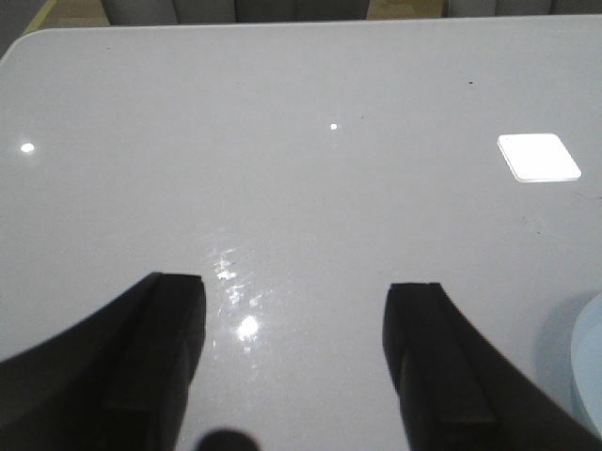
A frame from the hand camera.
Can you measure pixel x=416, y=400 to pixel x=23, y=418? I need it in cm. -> 6.2 centimetres.
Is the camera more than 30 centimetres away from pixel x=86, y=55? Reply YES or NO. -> YES.
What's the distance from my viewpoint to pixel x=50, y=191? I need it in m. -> 0.465 metres.
